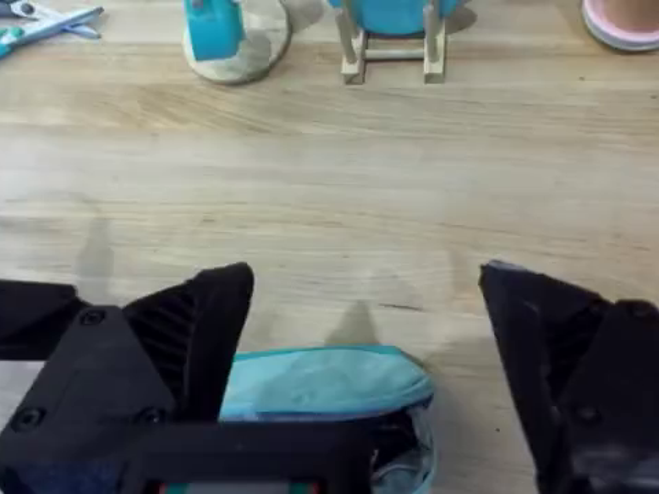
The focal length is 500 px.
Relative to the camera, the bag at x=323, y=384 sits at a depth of thirty centimetres.
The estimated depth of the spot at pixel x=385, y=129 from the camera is forty-one centimetres.
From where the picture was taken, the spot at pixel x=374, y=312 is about thirty-seven centimetres away.
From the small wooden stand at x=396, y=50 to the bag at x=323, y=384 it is twenty-eight centimetres.
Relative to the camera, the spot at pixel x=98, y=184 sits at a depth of forty-six centimetres.
